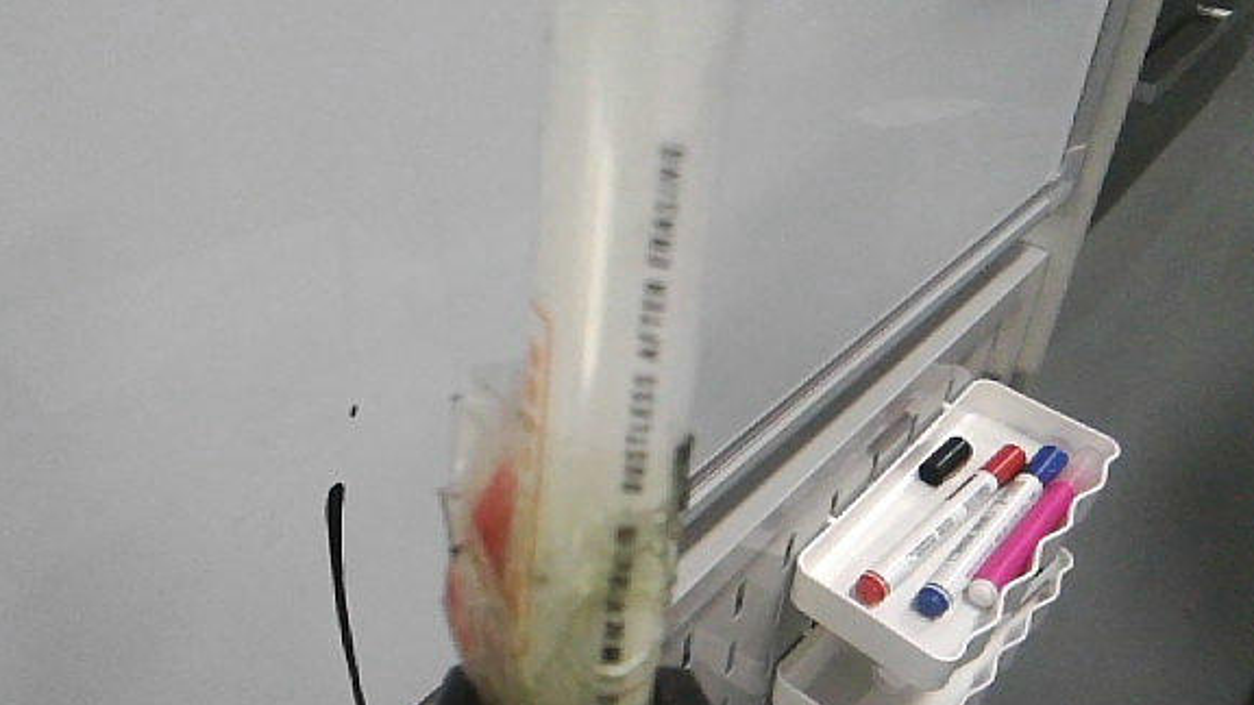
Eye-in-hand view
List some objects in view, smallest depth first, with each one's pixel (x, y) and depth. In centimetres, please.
- white plastic tray: [917, 651]; 49.8 cm
- blue marker: [937, 597]; 52.5 cm
- pink marker: [1011, 560]; 54.0 cm
- red marker: [969, 497]; 57.4 cm
- black marker cap: [954, 451]; 60.0 cm

